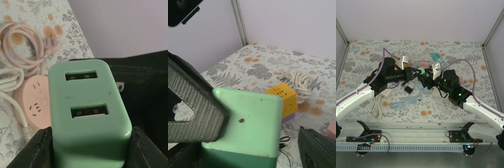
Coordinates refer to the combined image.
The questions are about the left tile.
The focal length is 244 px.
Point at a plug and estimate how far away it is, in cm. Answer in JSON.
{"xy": [89, 116], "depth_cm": 8.5}
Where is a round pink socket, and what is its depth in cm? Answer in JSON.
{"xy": [36, 99], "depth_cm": 42.3}
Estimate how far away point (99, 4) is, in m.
0.72
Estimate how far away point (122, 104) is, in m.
0.09
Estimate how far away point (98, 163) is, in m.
0.09
